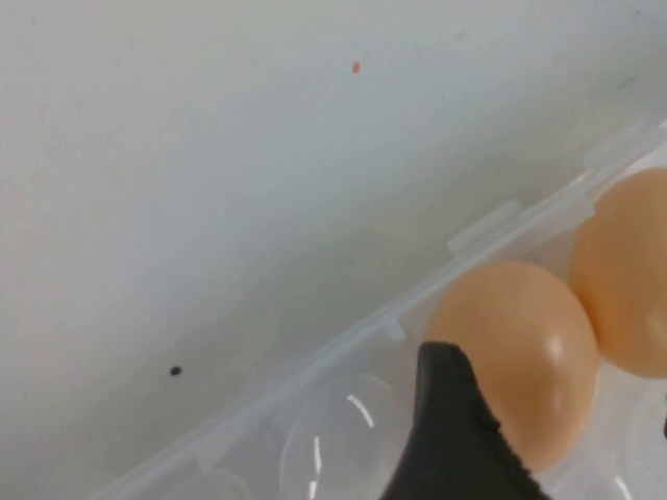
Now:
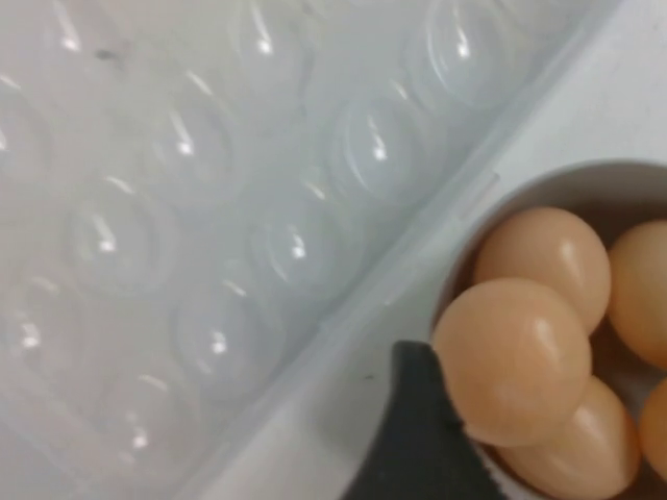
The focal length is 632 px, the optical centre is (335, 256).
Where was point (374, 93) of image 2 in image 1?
out of view
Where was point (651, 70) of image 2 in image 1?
out of view
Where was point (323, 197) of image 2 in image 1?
out of view
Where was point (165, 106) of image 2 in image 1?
out of view
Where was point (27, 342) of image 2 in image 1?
out of view
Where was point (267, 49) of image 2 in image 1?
out of view
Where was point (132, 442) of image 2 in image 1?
out of view
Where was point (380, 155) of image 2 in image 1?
out of view
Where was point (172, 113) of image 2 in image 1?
out of view
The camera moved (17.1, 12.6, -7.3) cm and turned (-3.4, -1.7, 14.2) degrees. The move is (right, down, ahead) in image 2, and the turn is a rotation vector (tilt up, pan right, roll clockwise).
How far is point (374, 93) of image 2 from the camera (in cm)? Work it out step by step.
Same point in image 1: out of view, so can't triangulate
Depth ≈ 24.3 cm
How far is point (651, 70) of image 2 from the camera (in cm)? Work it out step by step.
Same point in image 1: out of view, so can't triangulate
Depth ≈ 23.7 cm
